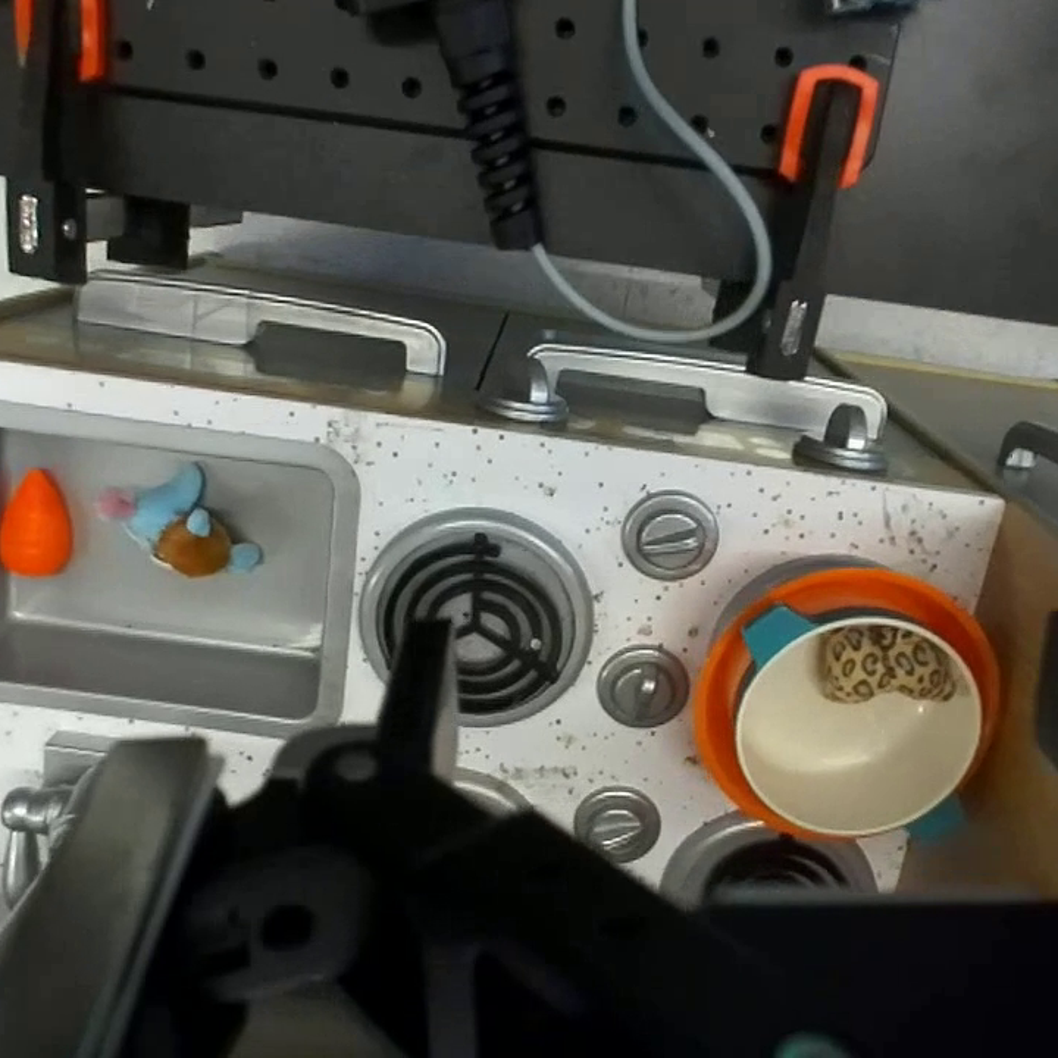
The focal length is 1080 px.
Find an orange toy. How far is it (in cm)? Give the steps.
Location: (36, 525)
Endpoints: (36, 469), (36, 578)
Span in pixels = 578 - 469 = 109 px
Real span ≈ 6.9 cm
Depth = focal length × real span / span in pixels = 1080 × 6.9 / 109 = 68.4 cm
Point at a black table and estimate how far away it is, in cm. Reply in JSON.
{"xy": [657, 177], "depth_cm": 38.8}
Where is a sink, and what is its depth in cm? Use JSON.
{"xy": [143, 669], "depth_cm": 67.8}
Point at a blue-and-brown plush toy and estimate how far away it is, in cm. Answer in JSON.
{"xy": [180, 529], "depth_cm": 65.0}
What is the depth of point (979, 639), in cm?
55.9
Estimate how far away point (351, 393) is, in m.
0.617
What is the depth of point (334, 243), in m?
0.959
